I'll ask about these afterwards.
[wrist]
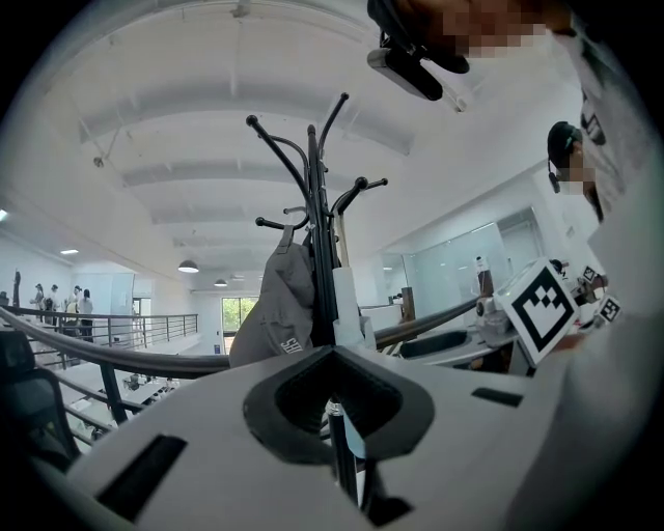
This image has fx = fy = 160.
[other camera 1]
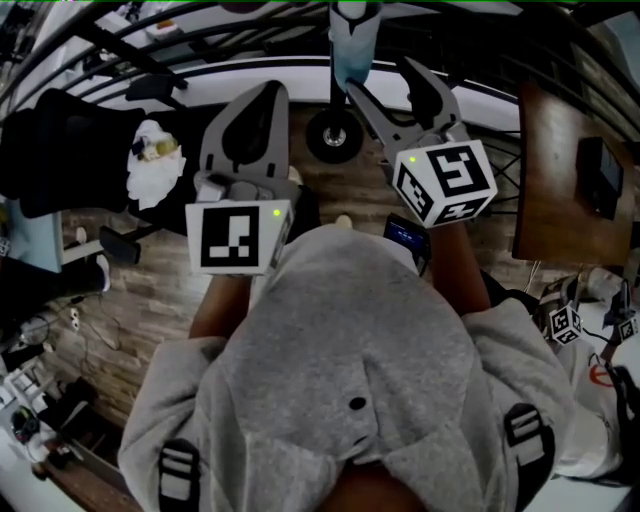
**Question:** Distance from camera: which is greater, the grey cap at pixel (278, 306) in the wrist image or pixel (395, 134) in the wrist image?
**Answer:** Pixel (395, 134) in the wrist image

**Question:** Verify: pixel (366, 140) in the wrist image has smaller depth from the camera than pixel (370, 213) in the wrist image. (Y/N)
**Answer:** Y

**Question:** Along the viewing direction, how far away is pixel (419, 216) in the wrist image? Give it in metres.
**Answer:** 2.33 metres

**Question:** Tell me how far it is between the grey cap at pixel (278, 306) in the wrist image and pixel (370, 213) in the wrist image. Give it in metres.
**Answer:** 3.59 metres

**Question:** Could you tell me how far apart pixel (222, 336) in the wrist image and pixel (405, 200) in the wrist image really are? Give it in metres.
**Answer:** 6.82 metres

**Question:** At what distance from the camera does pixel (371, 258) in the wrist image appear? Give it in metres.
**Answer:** 3.99 metres

